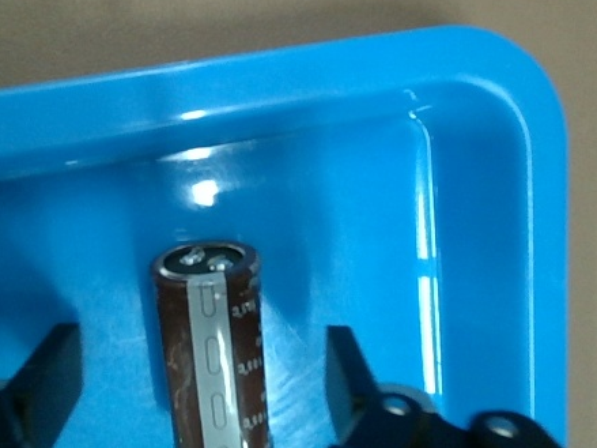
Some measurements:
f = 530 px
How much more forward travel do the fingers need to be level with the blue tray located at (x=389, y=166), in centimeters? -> 0.6
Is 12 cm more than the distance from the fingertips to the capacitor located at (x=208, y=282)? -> yep
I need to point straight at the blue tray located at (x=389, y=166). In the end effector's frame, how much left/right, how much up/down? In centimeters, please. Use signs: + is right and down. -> 5.8, -6.1
